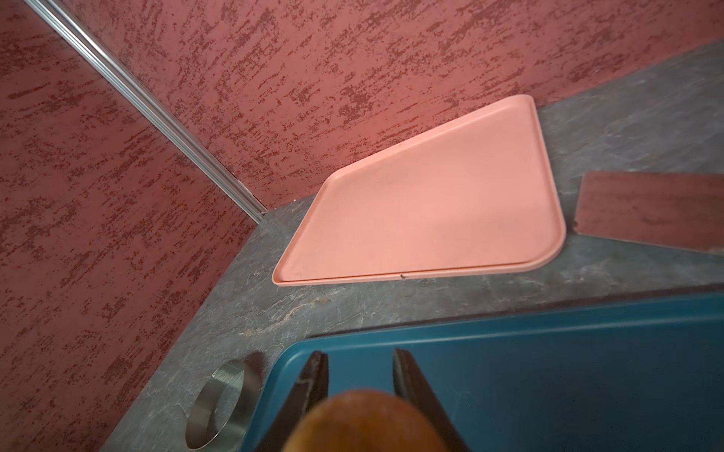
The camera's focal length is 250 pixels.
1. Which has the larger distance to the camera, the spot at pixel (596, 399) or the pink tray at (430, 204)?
the pink tray at (430, 204)
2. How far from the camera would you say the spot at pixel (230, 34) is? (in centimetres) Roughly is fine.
42cm
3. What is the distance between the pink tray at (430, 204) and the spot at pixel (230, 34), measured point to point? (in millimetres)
414mm
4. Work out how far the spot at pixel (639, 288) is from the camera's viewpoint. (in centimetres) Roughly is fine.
16cm
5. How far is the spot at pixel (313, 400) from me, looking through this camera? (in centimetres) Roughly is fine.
8cm
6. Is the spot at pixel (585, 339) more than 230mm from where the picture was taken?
no
